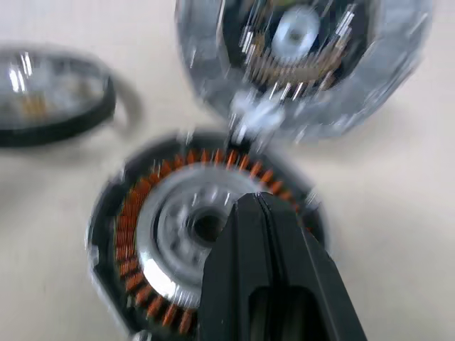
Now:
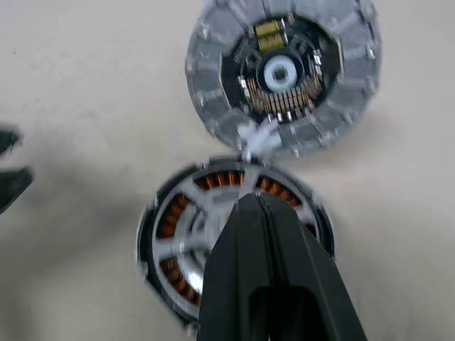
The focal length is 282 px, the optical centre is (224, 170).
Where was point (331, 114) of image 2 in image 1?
[353, 93]
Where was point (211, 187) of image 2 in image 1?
[192, 163]
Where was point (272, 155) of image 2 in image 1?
[270, 137]
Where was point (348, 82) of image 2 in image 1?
[382, 53]
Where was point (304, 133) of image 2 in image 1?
[315, 113]
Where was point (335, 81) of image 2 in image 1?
[365, 50]
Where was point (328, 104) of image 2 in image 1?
[352, 79]
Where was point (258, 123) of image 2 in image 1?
[261, 93]
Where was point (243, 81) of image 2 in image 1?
[250, 34]
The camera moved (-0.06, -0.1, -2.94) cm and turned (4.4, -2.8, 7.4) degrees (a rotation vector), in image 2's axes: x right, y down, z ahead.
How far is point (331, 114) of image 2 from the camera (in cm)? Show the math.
Same point in image 1: (353, 93)
Lens distortion: small
Corrected for the turn = (353, 93) rotated by (-4.4, 2.8, -7.4) degrees = (357, 98)
Shift in x = 357 - 331 = 26 px
Pixels from centre = 357 - 224 = 133 px
Depth = (focal length * move right - pixels from centre * move ahead) / shift = (282 * (-0.06) - 133 * (-2.94)) / 26 = (-16.92 - (-391.02)) / 26 = 374.1 / 26 = 14.4 cm
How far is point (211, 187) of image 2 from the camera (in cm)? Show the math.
Same point in image 1: (192, 163)
Lens distortion: small
Corrected for the turn = (192, 163) rotated by (-4.4, 2.8, -7.4) degrees = (207, 188)
Shift in x = 207 - 211 = -4 px, too small to triangulate
Estimated depth ~ 15.2 cm
